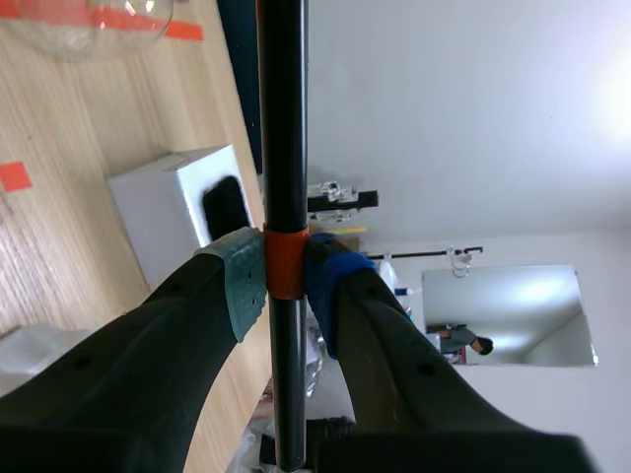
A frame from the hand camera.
Point [23, 258] is at a depth of 27 cm.
Point [268, 42] is at a depth of 9 cm.
Between point [282, 321] and point [571, 361], the one lying at greater depth is point [571, 361].
The segment joining point [584, 198] and point [571, 361] has a length of 94 cm.
The depth of point [584, 198] is 198 cm.
In this image, the depth of point [579, 285] is roughly 225 cm.
